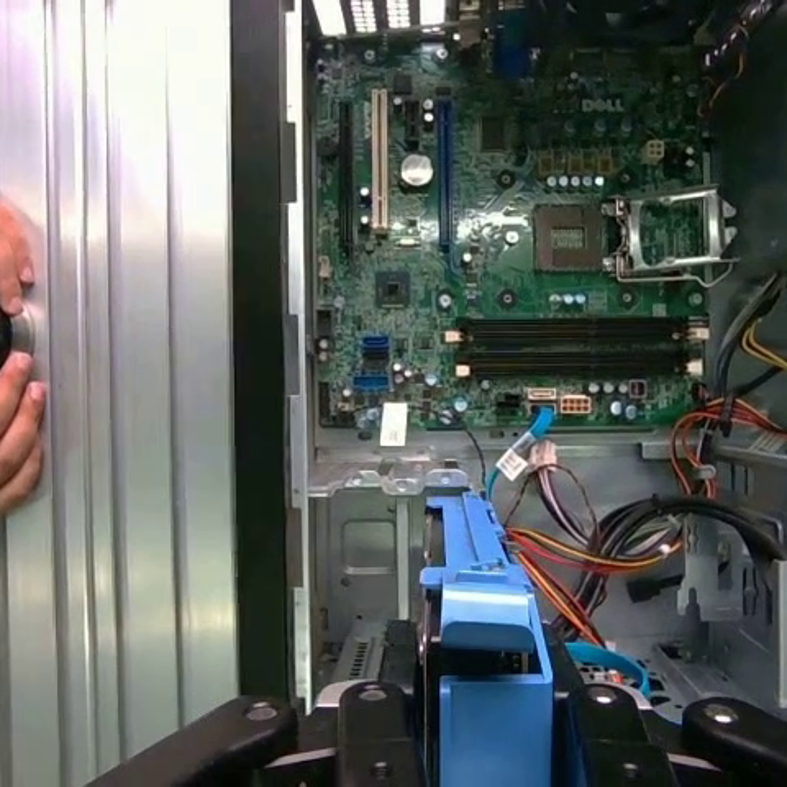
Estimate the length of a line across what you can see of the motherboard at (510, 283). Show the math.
Physical span: about 23.3 cm
Endpoints: (510, 53), (510, 427)
Span in the image = 427 - 53 = 374 px
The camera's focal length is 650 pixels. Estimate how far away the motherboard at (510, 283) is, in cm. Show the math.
Depth = focal length * physical span / span in the image = 650 * 23.3 / 374 = 40.5 cm
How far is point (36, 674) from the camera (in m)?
0.424
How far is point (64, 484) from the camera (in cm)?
42.6
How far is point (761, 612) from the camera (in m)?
0.345
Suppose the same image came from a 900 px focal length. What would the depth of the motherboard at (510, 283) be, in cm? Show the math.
Depth = focal length * physical span / span in the image = 900 * 23.3 / 374 = 56.1 cm
